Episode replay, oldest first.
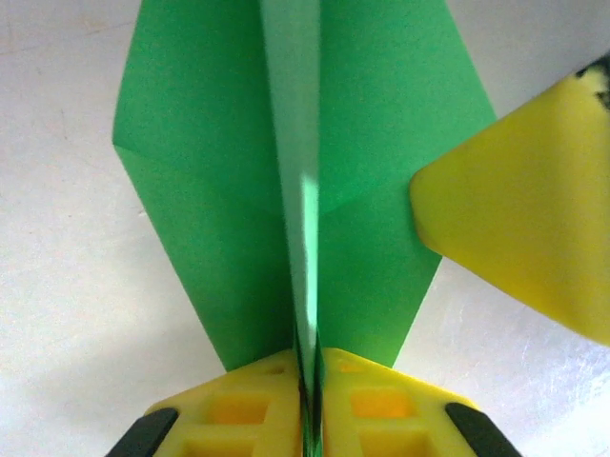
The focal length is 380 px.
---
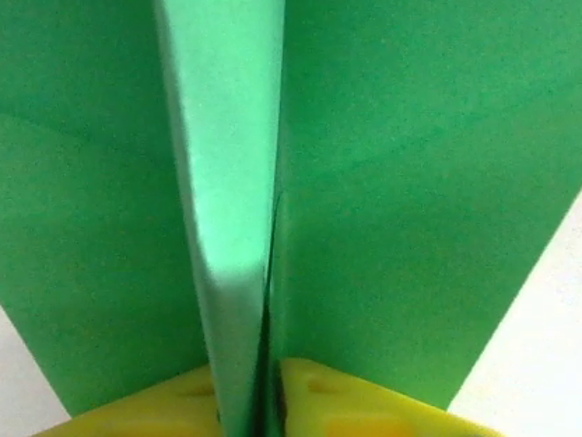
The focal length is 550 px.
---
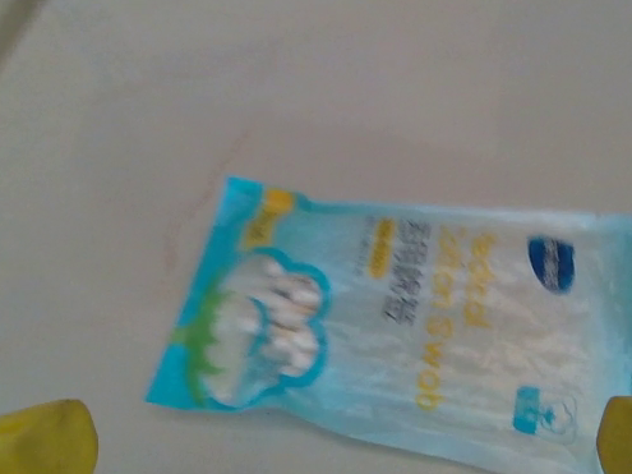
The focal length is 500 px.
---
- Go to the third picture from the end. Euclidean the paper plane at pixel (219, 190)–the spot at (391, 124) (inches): 2
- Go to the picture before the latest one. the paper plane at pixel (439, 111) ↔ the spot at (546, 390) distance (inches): 2
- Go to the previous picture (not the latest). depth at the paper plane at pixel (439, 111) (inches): 3
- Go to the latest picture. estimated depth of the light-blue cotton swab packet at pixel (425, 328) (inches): 6
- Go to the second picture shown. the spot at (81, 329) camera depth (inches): 3
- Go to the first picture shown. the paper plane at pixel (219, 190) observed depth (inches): 4
